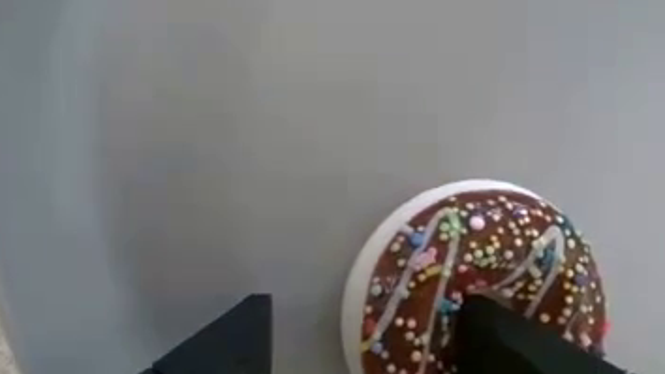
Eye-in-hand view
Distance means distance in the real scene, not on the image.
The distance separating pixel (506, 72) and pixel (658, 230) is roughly 50mm.
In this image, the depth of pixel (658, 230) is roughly 136mm.
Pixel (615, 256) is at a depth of 131mm.
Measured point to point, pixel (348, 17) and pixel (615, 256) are 75mm apart.
